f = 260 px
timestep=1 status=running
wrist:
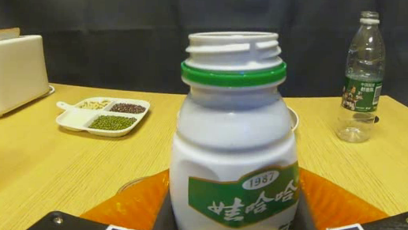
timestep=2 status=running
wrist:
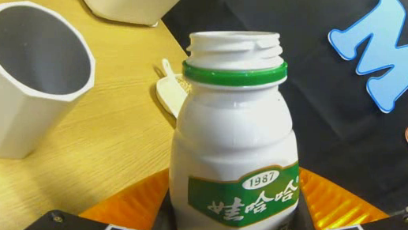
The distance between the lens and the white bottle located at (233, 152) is 88 millimetres.
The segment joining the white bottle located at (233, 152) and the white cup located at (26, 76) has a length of 158 millimetres.
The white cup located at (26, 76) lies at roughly 153 millimetres from the camera.
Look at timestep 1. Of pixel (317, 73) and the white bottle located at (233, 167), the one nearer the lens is the white bottle located at (233, 167).
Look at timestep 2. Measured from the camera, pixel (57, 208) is 147 millimetres away.
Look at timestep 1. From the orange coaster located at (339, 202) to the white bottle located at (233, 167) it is 57 millimetres.
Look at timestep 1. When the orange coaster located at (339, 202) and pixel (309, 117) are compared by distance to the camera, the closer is the orange coaster located at (339, 202).
